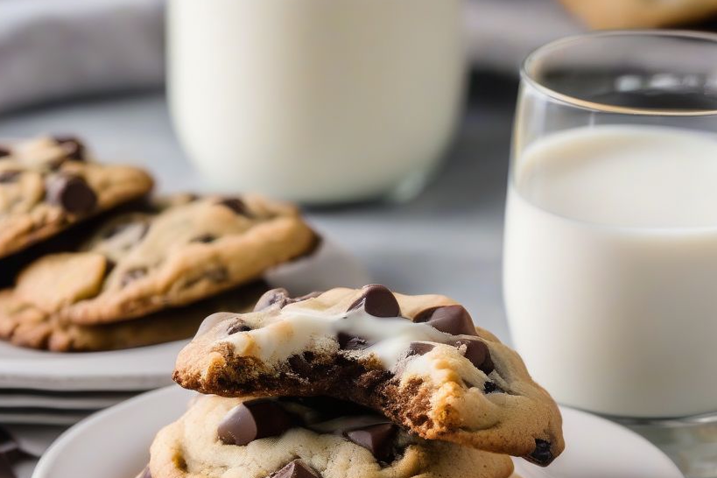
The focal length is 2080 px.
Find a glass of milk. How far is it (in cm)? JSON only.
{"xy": [657, 236], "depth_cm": 50.4}
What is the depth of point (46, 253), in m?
0.591
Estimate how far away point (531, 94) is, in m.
0.525
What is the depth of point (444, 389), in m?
0.429
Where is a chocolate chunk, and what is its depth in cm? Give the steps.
Location: (255, 422)
Edge pixels: (217, 430), (291, 413)
Span in pixels = √((291 - 217)² + (430 - 413)²) = 76 px
True span ≈ 1.6 cm
Depth = focal length × true span / span in pixels = 2080 × 1.6 / 76 = 43.8 cm
